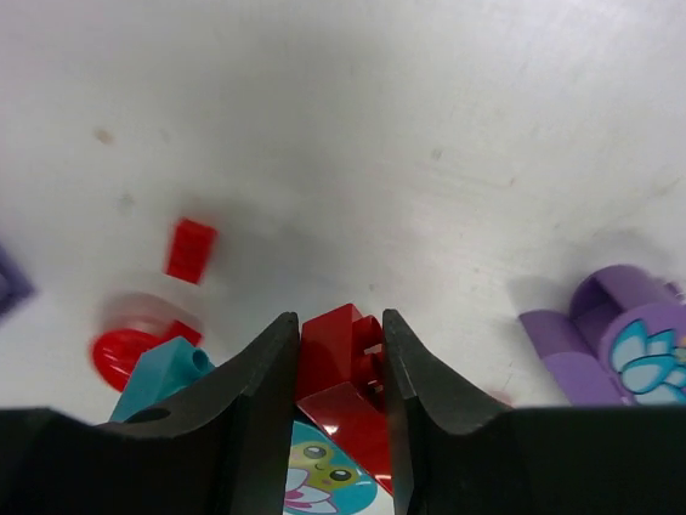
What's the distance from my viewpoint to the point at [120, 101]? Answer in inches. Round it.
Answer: 7 in.
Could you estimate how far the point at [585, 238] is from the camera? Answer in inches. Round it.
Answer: 8 in.
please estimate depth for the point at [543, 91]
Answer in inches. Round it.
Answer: 7 in.
